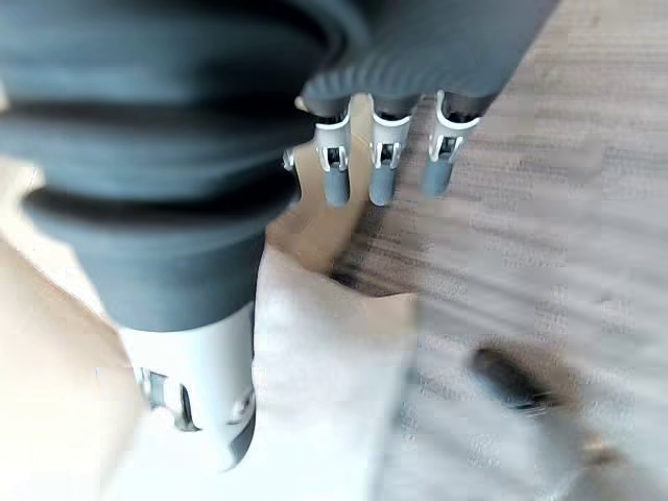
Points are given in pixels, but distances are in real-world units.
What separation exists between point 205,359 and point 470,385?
605 mm

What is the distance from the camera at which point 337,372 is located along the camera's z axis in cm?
39.3

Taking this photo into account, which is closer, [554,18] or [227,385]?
[227,385]

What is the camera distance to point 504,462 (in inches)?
20.63

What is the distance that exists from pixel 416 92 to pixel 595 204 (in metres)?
0.649

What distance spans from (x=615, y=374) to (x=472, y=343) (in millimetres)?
198

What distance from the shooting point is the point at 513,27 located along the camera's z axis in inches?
2.45

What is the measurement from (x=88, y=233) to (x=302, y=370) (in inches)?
13.04

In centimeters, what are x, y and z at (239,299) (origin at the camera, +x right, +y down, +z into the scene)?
(-1.6, 0.6, 6.5)

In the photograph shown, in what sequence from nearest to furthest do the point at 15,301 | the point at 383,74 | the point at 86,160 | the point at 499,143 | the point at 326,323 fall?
the point at 86,160, the point at 383,74, the point at 326,323, the point at 15,301, the point at 499,143

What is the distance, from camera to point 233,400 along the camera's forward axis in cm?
8.5

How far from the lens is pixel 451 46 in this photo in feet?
0.213

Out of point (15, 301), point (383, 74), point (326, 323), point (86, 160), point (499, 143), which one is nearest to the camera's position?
point (86, 160)

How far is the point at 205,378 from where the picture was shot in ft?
0.237

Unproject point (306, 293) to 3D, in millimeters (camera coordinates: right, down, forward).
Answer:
(-15, 30, 366)

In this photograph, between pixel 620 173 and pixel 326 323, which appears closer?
pixel 326 323

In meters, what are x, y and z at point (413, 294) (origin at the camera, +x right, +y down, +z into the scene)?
(0.183, 0.054, 0.641)

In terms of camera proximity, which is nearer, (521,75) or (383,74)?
(383,74)

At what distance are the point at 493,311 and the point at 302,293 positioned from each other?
396 mm

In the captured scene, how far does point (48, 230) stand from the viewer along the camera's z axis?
0.050 m

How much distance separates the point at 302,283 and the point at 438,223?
0.396 metres

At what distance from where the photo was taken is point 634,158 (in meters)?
0.546

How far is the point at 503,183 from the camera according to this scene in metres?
0.621
